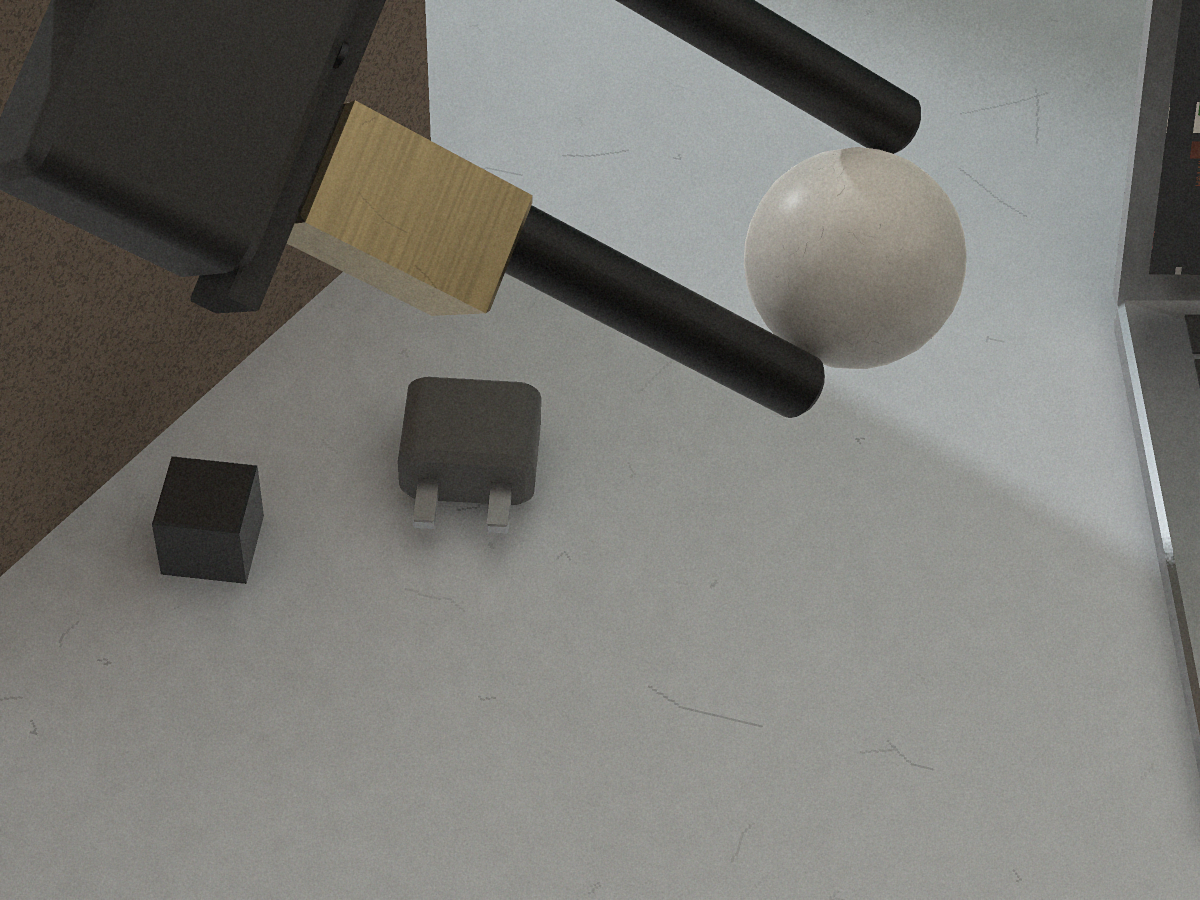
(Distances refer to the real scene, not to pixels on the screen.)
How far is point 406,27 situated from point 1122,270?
24.1cm

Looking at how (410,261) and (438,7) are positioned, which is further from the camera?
(438,7)

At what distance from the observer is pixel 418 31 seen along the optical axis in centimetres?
82.9

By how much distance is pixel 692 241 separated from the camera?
2.873 ft

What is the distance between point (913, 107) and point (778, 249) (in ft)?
0.135

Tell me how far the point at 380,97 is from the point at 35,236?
0.500 feet

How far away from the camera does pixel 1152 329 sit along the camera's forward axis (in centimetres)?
83.8

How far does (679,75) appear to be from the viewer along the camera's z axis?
927mm

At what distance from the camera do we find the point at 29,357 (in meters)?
0.739

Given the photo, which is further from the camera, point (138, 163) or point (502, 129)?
point (502, 129)

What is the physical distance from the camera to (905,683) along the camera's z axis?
764 millimetres

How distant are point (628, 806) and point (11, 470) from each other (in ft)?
0.665

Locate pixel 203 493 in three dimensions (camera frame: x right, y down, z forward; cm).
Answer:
(-11.6, 1.3, 77.0)

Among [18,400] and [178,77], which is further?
[18,400]

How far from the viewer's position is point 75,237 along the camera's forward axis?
0.729m

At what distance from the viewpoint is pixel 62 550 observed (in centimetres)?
78.8

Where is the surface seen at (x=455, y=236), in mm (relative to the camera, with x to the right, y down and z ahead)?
(-25, -37, 454)
